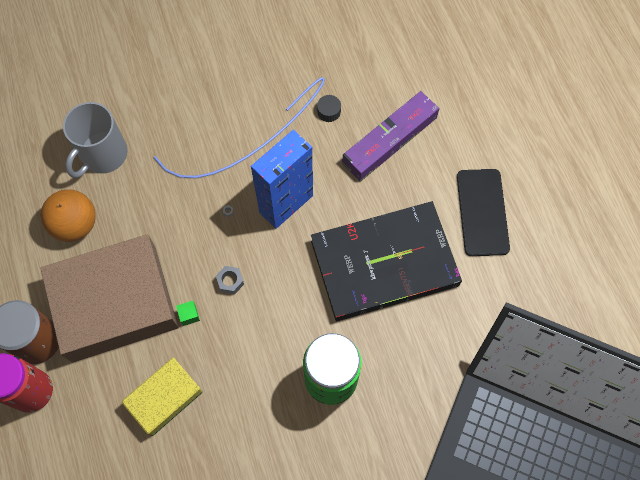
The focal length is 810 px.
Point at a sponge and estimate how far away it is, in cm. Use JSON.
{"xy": [162, 397], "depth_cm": 121.0}
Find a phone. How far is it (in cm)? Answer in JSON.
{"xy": [483, 212], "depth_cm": 133.9}
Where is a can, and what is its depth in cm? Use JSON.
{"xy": [26, 332], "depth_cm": 116.7}
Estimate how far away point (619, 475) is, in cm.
119.4
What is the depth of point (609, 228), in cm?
133.9
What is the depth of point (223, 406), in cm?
124.0
